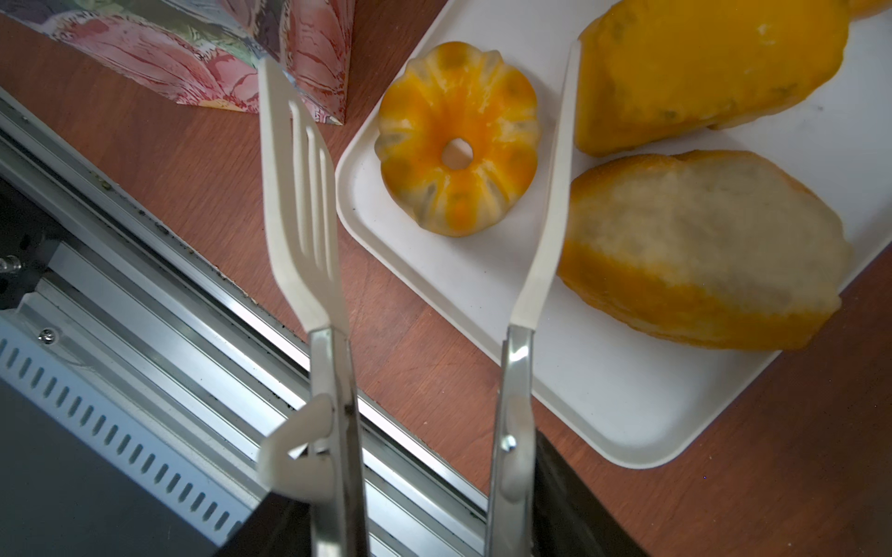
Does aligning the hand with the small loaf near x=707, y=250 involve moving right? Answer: Yes
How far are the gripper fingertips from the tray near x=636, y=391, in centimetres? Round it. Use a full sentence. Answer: The Euclidean distance from the gripper fingertips to the tray near x=636, y=391 is 17 centimetres.
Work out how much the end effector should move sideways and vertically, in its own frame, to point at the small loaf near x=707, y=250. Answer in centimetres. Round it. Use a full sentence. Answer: The in-plane displacement from the gripper axis to the small loaf near x=707, y=250 amounts to 12 centimetres to the right and 4 centimetres up.
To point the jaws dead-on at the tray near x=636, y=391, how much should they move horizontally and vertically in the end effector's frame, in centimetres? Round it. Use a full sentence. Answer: To line the gripper up with the tray near x=636, y=391 in its own frame, it should move 13 centimetres to the right and 7 centimetres down.
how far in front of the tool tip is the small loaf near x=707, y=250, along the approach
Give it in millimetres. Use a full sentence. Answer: In the pointing direction, the distance still to close between the jaws and the small loaf near x=707, y=250 is 63 millimetres.
